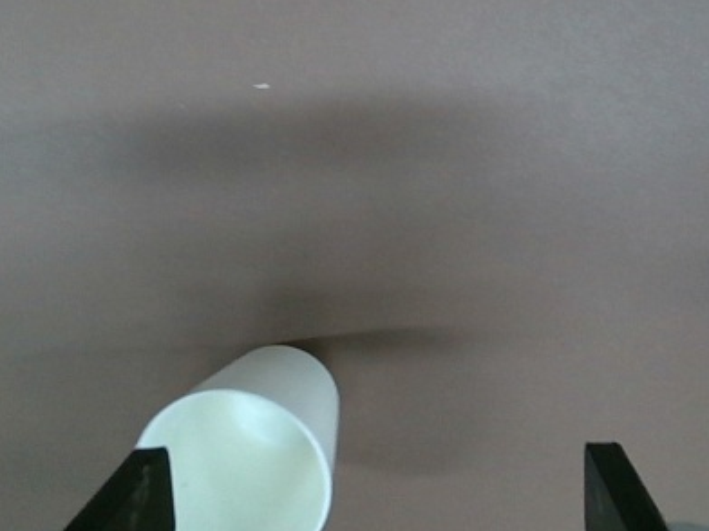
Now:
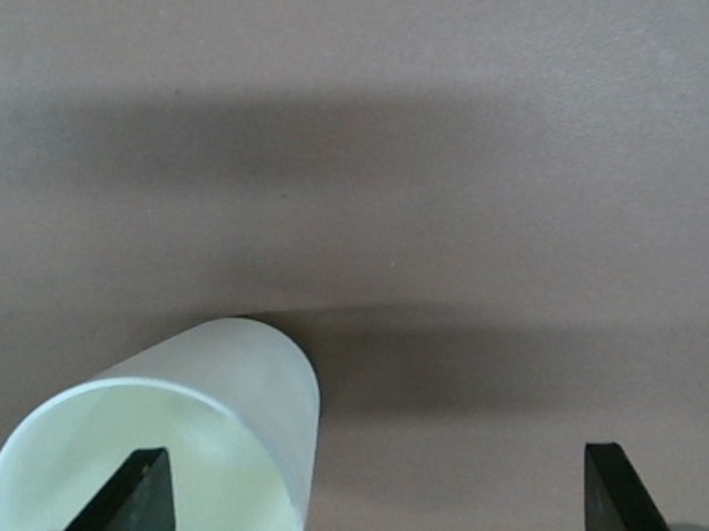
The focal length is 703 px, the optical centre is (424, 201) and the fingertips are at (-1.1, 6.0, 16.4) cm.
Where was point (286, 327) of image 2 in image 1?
[311, 345]
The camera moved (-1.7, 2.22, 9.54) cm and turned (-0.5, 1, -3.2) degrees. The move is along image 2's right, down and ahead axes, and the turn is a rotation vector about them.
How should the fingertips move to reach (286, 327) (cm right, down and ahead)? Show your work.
Match in image 1: (311, 345)
Lens distortion: small, but the point shifts too little to triangulate reliably
Depth by eye: about 23.9 cm
Right of the camera = (x - centre x) * depth / focal length = (286 - 424) * 23.9 / 703 = -4.7 cm
Down from the camera = (y - centre y) * depth / focal length = (327 - 201) * 23.9 / 703 = 4.3 cm
From the fingertips = (right, down, depth) - fingertips = (-4.7, 4.3, 23.9) - (-1.1, 6.0, 16.4) = (-3.6, -1.7, 7.5) cm
Between the fingers? no
